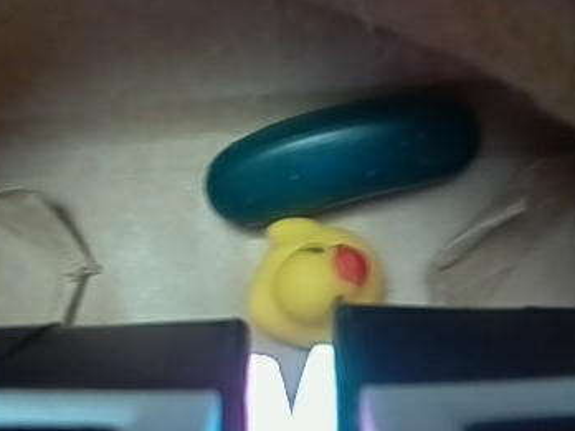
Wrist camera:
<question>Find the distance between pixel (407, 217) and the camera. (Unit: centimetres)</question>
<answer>~15.0cm</answer>
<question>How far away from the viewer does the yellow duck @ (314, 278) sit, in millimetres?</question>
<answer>~138mm</answer>
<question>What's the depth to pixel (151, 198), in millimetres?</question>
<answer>~160mm</answer>
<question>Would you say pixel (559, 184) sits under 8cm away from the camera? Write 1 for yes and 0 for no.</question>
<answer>0</answer>
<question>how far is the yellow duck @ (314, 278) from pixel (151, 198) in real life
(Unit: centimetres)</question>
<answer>~5.6cm</answer>
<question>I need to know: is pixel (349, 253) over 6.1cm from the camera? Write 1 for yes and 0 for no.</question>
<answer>1</answer>
